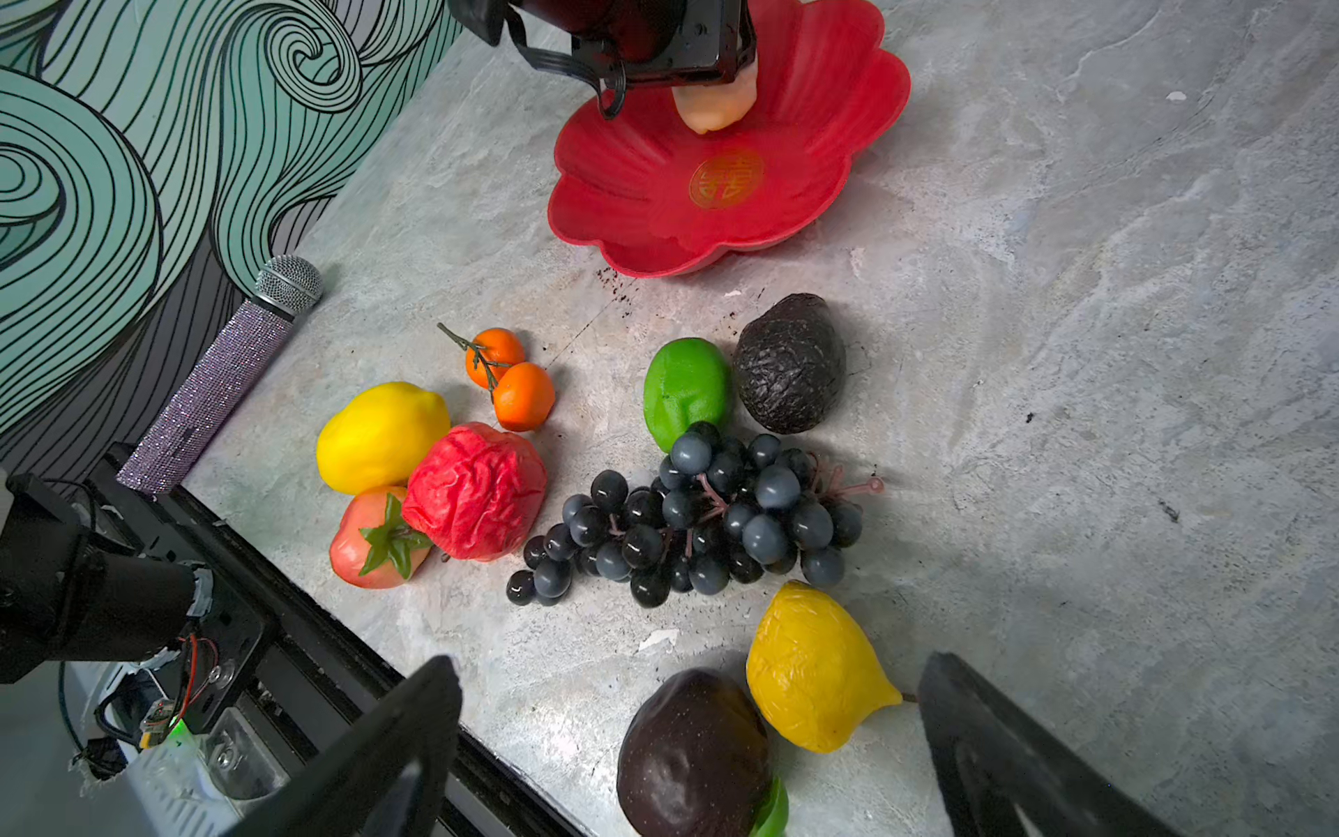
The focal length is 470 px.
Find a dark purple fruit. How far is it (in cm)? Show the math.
Position in the image: (692, 754)
Opposite edges: (619, 752), (773, 752)
Size in the image = 773 - 619 = 154 px
Physical size ≈ 5.8 cm
Distance from the camera = focal length · physical size / size in the image = 470 · 5.8 / 154 = 17.7 cm
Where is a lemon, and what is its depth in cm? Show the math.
Position in the image: (811, 667)
Opposite edges: (758, 706), (862, 630)
Size in the image = √((862 - 758)² + (706 - 630)²) = 129 px
Physical size ≈ 4.8 cm
Distance from the camera = focal length · physical size / size in the image = 470 · 4.8 / 129 = 17.5 cm
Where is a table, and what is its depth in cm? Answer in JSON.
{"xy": [1086, 363], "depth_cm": 22.8}
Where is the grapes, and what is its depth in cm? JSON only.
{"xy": [696, 522], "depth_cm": 21.9}
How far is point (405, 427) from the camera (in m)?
0.304
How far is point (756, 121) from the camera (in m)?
0.380
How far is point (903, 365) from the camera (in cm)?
25.8
